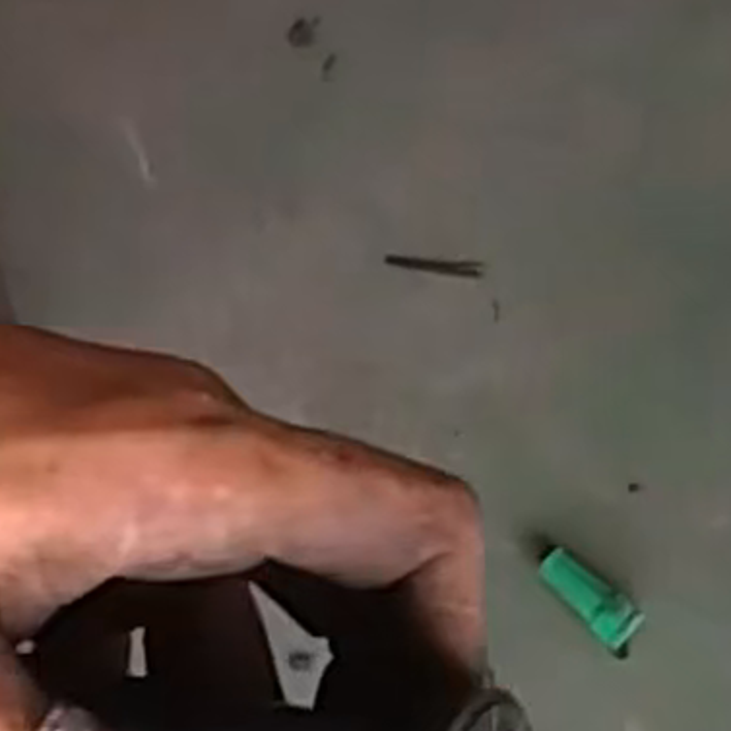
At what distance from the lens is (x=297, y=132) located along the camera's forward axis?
481mm

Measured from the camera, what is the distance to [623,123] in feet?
1.55

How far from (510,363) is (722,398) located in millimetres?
67

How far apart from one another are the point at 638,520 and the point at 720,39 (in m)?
0.16

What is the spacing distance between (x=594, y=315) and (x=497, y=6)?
115mm

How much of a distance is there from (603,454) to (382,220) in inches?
4.09

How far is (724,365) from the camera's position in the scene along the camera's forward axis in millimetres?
449

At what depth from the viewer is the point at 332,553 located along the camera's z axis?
20.6 centimetres

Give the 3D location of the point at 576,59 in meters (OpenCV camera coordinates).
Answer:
(0.071, -0.103, 0.480)

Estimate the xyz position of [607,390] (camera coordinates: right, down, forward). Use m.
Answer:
(0.076, 0.008, 0.453)

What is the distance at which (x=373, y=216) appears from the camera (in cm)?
47.1

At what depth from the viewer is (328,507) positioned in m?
0.20

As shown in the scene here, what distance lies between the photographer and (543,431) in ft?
1.48

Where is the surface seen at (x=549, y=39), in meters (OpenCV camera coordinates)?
(0.062, -0.111, 0.483)

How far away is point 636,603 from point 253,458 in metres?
0.26

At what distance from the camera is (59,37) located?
0.50 metres

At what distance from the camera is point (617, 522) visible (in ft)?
1.45
